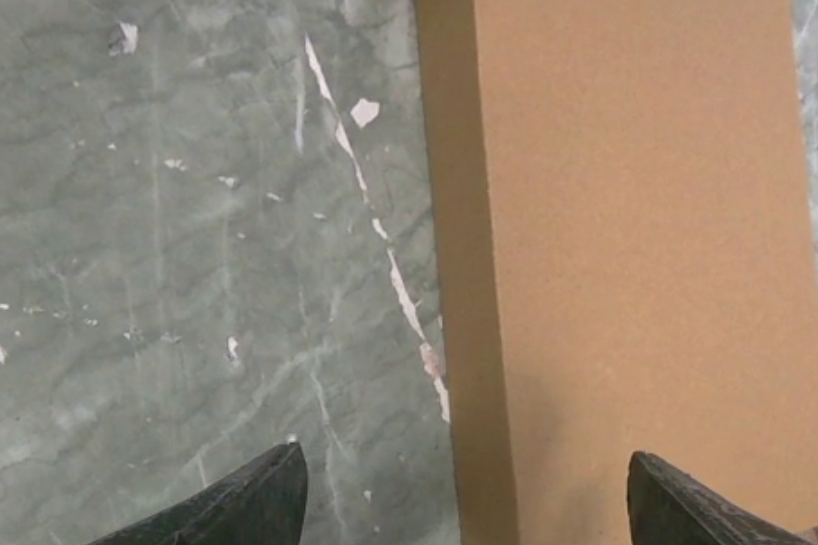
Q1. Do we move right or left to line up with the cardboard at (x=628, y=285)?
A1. With the gripper as reference, the cardboard sits to the right.

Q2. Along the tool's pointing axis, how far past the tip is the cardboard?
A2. Along the tool axis, the cardboard sits beyond the tool tip by 6.2cm.

